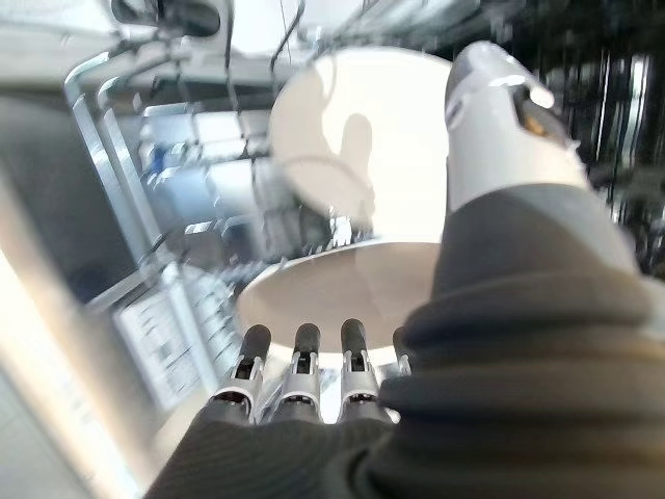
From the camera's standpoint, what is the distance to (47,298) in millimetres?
231

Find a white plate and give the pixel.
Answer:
(333, 286)
